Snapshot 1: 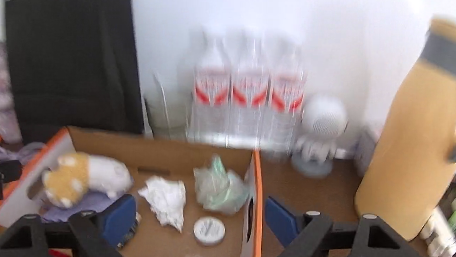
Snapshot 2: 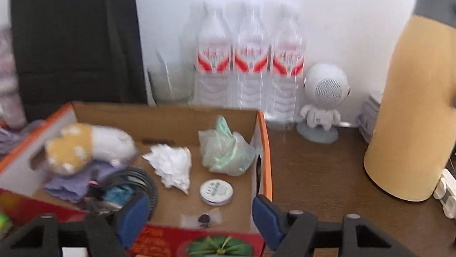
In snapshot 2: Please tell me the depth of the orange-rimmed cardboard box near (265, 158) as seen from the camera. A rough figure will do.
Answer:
27 centimetres
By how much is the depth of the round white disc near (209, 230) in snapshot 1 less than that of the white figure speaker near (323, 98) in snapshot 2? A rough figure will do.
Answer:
8 centimetres
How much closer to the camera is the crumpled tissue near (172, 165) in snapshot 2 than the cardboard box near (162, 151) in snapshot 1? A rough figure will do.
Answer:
7 centimetres
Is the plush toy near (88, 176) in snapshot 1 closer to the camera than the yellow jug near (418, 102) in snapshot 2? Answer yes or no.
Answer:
no
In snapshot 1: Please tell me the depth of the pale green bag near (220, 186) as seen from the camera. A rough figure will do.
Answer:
34 centimetres
